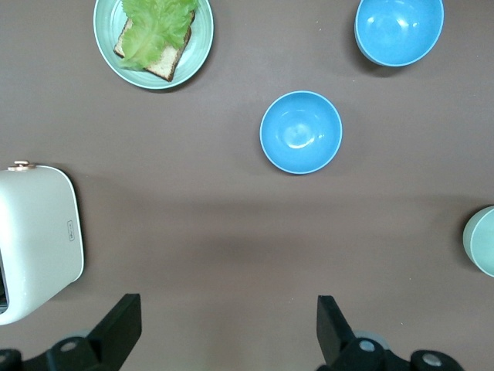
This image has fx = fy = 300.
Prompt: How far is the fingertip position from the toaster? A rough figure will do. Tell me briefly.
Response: From the fingertips, the distance to the toaster comes to 17 inches.

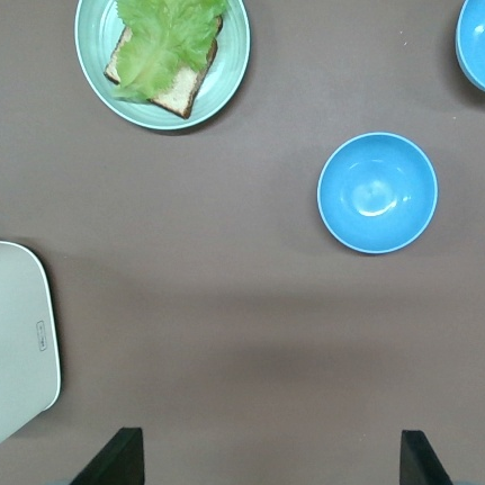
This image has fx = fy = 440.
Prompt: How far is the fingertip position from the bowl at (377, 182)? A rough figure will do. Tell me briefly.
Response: From the fingertips, the distance to the bowl at (377, 182) comes to 16 inches.

